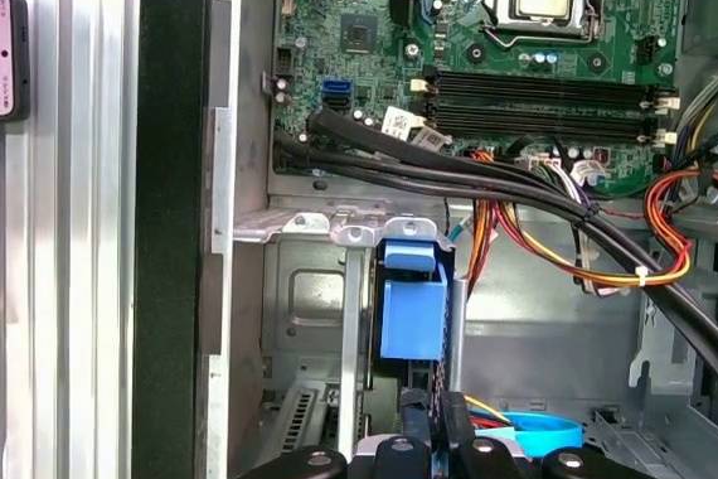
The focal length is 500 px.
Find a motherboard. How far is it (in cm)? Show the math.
Location: (460, 29)
Opposite edges: (277, 33), (675, 50)
Span in the image = √((675 − 277)² + (50 − 33)²) = 398 px
True span ≈ 24.4 cm
Depth = focal length × true span ÷ span in the image = 500 × 24.4 ÷ 398 = 30.7 cm
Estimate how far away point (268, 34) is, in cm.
28.6
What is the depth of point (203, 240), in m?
0.149
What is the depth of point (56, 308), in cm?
31.8
